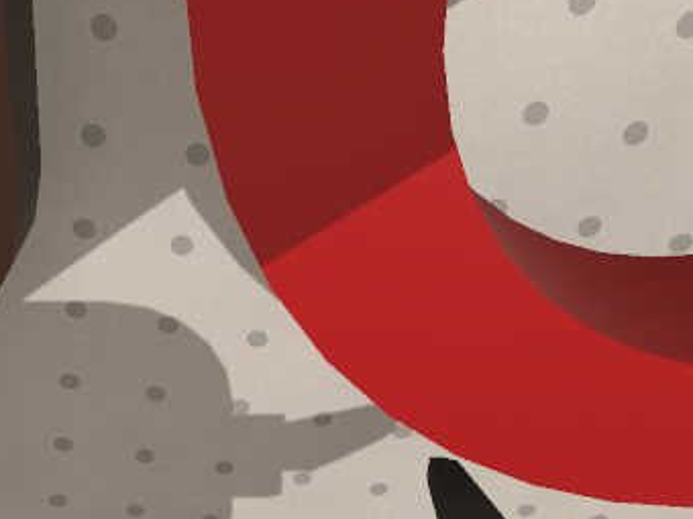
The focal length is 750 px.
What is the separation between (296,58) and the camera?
0.06m

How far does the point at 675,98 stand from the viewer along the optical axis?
93mm

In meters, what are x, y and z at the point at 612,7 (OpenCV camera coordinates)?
(0.028, -0.027, 0.087)

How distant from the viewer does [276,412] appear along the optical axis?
10.9 cm

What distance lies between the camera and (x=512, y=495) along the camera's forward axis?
0.12 m

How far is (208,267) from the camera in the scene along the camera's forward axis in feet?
0.32

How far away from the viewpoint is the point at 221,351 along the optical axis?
10.3cm

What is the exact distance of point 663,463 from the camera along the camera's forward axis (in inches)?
3.46

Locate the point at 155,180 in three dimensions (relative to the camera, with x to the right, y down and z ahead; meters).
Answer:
(-0.023, -0.010, 0.089)

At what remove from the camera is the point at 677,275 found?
0.326 feet

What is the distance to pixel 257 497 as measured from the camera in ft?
0.39
